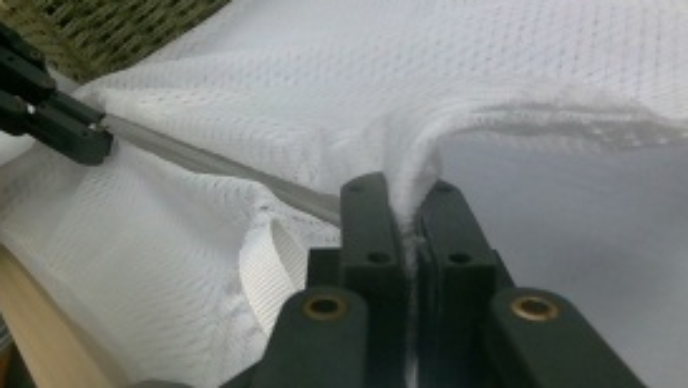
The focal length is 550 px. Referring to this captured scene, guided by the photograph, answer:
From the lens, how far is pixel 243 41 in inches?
15.18

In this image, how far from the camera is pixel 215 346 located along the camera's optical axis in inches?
8.44

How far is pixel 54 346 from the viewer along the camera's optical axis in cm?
27.4

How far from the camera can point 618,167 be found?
0.669 ft

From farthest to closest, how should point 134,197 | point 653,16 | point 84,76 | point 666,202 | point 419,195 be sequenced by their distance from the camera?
1. point 84,76
2. point 134,197
3. point 653,16
4. point 666,202
5. point 419,195

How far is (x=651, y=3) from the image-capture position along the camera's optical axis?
25.6cm

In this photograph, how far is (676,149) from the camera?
19.8 centimetres

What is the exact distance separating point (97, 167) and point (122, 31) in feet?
0.408

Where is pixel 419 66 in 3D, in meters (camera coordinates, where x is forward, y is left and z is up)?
(0.284, -0.039, 0.066)

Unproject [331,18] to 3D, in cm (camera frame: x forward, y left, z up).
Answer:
(36.1, 0.8, 11.6)

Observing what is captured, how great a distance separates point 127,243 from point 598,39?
0.248 metres

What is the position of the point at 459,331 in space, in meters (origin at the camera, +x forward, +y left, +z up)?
(0.081, -0.017, -0.020)

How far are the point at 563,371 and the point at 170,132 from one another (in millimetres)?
253

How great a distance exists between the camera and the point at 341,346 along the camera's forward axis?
0.215 ft

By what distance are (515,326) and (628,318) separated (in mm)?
119

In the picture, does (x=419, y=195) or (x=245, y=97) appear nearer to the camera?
(x=419, y=195)

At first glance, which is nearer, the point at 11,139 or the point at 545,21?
the point at 545,21

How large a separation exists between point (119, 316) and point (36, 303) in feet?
0.277

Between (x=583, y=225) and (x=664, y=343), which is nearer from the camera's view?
(x=664, y=343)

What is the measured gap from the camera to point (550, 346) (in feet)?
0.211

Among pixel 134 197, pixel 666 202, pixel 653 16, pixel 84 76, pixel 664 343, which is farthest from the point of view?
pixel 84 76

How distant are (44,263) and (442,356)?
28.4 cm

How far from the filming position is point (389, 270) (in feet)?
0.267
